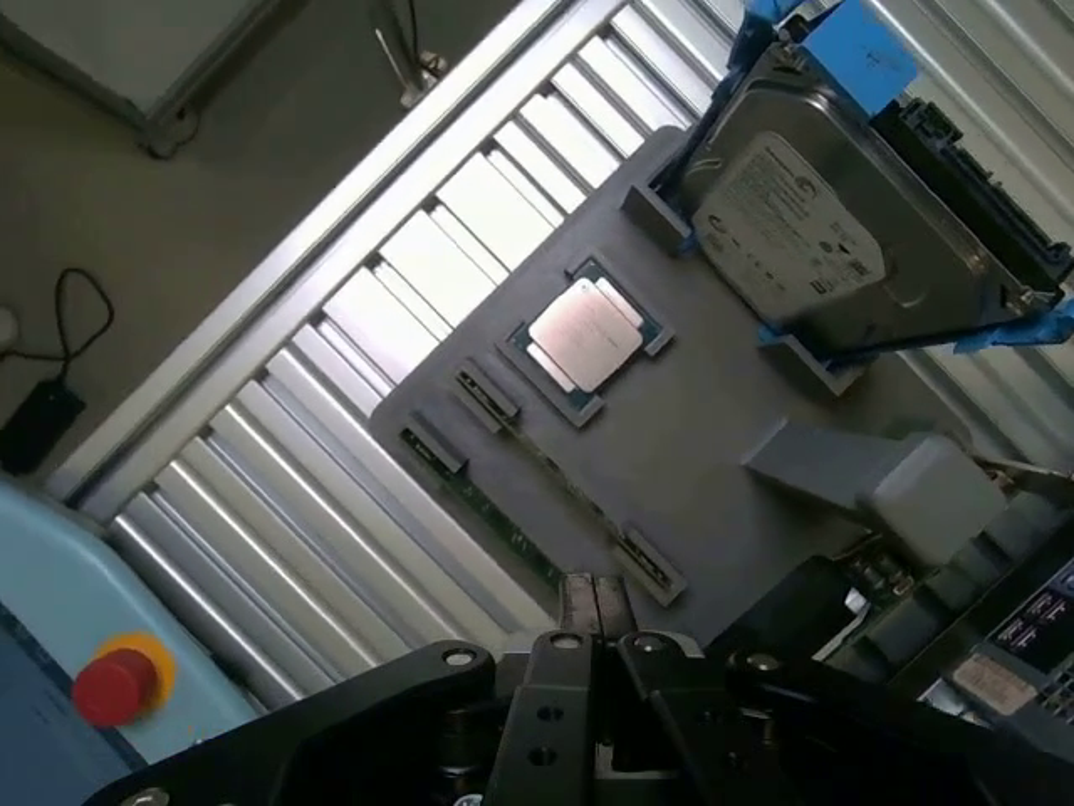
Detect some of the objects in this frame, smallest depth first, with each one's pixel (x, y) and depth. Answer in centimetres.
silver cpu processor: [794, 197], 21.0 cm
red emergency stop button: [116, 687], 27.2 cm
green ram module: [630, 548], 30.1 cm
gray plastic tray: [663, 449], 31.8 cm
green ram module: [482, 506], 31.8 cm
black power adapter: [46, 415], 120.0 cm

